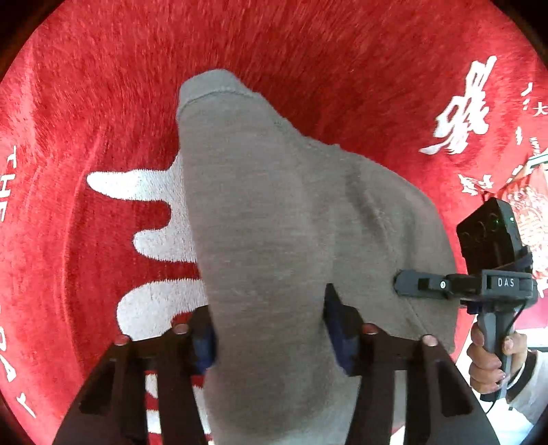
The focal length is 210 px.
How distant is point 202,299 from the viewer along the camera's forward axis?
0.448ft

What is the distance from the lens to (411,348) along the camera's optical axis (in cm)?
6.5

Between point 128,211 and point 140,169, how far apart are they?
0.110 feet

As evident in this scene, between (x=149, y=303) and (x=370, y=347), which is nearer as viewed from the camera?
(x=370, y=347)

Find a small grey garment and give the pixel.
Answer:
[274,239]

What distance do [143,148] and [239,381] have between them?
0.172 metres

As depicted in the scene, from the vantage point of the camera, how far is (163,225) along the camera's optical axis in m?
0.137

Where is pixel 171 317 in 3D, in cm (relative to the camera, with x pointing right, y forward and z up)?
(-7.1, 12.5, -5.9)

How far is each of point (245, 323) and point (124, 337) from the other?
0.183ft

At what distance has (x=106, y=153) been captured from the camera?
0.121 m

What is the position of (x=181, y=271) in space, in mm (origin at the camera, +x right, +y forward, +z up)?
(-65, 135, -27)

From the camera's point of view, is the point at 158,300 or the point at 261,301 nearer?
the point at 261,301

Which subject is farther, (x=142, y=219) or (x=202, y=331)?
(x=142, y=219)

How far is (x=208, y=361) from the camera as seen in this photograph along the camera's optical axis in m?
0.075

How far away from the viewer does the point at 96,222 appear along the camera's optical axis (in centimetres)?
11.5

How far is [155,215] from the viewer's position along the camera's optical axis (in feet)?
0.445

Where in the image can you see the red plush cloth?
(103,102)

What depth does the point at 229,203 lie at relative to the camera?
100mm

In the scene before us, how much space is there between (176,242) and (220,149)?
0.239 ft
